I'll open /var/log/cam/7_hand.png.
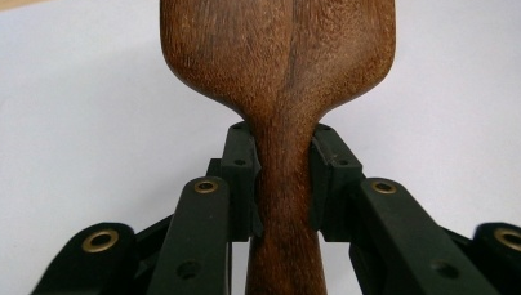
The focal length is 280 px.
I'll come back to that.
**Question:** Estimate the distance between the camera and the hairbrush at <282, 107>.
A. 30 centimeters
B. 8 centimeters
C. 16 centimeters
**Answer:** B

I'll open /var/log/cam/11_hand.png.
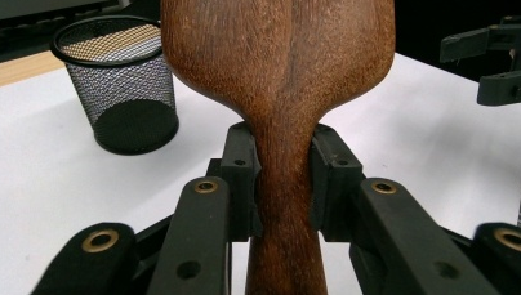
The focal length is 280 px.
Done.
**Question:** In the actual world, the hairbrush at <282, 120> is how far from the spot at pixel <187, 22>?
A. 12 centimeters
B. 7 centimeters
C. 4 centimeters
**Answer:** C

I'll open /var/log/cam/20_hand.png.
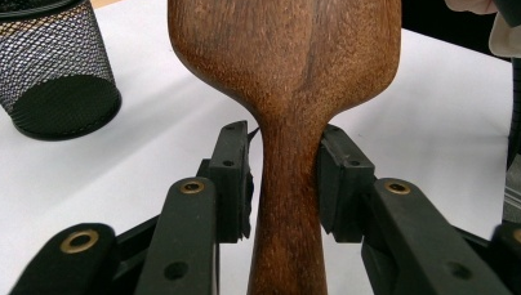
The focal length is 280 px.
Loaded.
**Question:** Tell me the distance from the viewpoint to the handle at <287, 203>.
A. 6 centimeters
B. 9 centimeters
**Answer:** B

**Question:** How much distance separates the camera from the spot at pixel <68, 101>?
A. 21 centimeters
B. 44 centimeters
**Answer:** A

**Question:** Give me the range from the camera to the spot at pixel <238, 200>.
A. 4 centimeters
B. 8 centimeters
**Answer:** B

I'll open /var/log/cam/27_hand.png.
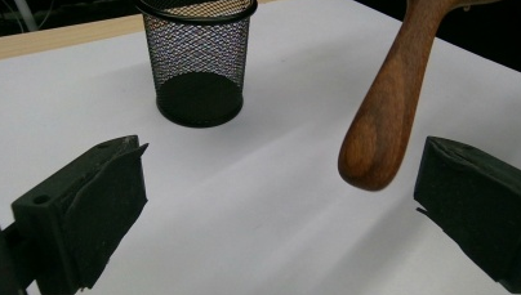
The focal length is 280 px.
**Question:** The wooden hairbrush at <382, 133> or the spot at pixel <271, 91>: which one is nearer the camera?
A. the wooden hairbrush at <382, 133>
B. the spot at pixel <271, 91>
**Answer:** A

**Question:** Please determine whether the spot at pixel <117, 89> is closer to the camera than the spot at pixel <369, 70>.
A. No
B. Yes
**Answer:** B

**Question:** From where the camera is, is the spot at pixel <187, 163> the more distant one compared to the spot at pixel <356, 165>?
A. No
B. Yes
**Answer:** B

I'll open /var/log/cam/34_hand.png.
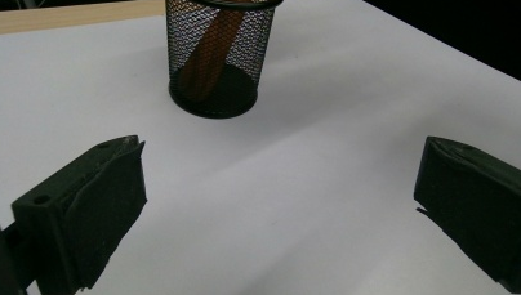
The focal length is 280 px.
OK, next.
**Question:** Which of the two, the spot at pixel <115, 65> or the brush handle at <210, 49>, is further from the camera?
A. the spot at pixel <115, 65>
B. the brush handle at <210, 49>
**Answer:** A

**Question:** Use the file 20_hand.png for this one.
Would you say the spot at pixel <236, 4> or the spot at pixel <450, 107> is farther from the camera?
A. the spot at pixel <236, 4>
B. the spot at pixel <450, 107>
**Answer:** B

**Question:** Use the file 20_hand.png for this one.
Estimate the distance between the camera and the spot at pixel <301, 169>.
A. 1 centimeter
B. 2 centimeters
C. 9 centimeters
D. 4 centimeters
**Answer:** C

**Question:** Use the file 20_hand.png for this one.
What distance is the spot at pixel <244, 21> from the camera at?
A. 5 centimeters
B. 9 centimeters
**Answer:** B

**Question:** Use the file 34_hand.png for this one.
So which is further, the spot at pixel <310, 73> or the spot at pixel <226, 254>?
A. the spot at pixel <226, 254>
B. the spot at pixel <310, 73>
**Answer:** B

